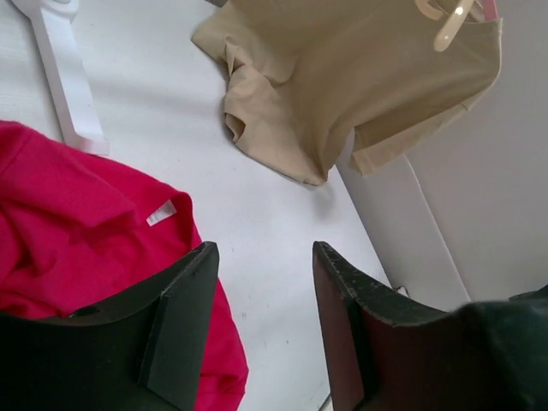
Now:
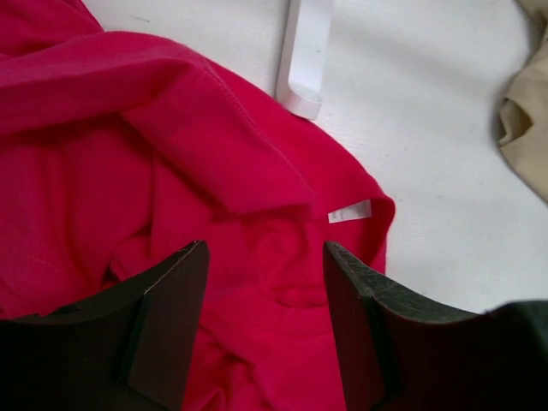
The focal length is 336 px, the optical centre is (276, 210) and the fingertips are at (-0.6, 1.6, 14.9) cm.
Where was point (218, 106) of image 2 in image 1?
[50, 154]
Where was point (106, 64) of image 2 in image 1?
out of view
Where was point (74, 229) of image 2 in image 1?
out of view
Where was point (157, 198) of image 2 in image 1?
[26, 233]
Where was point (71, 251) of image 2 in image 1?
out of view
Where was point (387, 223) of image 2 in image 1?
[190, 212]
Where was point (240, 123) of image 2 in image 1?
[68, 163]
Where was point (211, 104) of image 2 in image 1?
[45, 154]
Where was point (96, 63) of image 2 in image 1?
out of view
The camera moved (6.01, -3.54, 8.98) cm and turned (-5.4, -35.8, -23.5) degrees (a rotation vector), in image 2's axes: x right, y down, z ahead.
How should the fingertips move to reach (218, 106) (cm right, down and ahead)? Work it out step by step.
Same point in image 1: (50, 154)
Lens distortion: small
Without the rotation = (50, 154) rotated by (5.4, 35.8, 23.5) degrees = (320, 97)
Disparity in x = 320 - 218 = 102 px
Pixels from centre = 320 - 276 = 44 px
Depth = (focal length · move right - pixels from centre · move ahead) / disparity = (336 · 6.01 - 44 · 8.98) / 102 = (2019.36 - 395.12) / 102 = 1624.24 / 102 = 15.9 cm
Right of the camera = (x - centre x) · depth / focal length = (218 - 276) · 15.9 / 336 = -2.7 cm
Down from the camera = (y - centre y) · depth / focal length = (106 - 210) · 15.9 / 336 = -4.9 cm
From the fingertips = (right, down, depth) - fingertips = (-2.7, -4.9, 15.9) - (-0.6, 1.6, 14.9) = (-2.1, -6.5, 1.0) cm
Would closing now pinch that exact spot? no
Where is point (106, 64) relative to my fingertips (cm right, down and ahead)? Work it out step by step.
Same point in image 1: out of view, so can't triangulate
Estimated depth ≈ 14.6 cm
Right of the camera = (x - centre x) · depth / focal length = (106 - 276) · 14.6 / 336 = -7.4 cm
Down from the camera = (y - centre y) · depth / focal length = (64 - 210) · 14.6 / 336 = -6.3 cm
From the fingertips = (right, down, depth) - fingertips = (-7.4, -6.3, 14.6) - (-0.6, 1.6, 14.9) = (-6.8, -7.9, -0.3) cm
Would closing now pinch that exact spot? no
